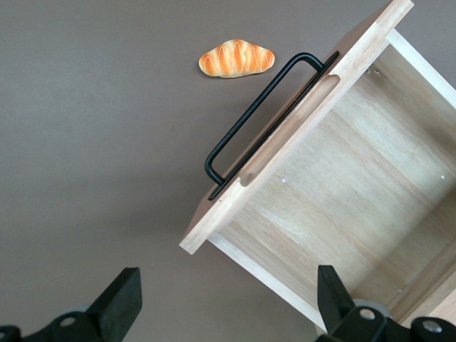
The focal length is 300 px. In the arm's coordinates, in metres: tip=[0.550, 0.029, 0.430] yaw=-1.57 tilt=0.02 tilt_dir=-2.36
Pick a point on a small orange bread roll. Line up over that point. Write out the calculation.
Small orange bread roll: pixel (236, 58)
Spot straight below the gripper: (233, 203)
Offset right in the picture ~ 0.000 m
Offset up in the picture ~ 0.160 m
Picture right, in the arm's axes = (cos(yaw), sin(yaw)) = (cos(-1.57), sin(-1.57)) = (0.001, -1.000)
Picture up, in the arm's axes = (-sin(yaw), cos(yaw)) = (1.000, 0.001)
Move = offset right * picture right + offset up * picture up = 0.000 * (0.001, -1.000) + 0.160 * (1.000, 0.001) = (0.160, 0.000) m
Target = tip + move = (0.550, 0.029) + (0.160, 0.000) = (0.710, 0.029) m
Length of the move = sqrt(0.160**2 + 0.000**2) = 0.160 m
Lined up before moving (within 0.02 m)? 0.160 >= 0.02, so no
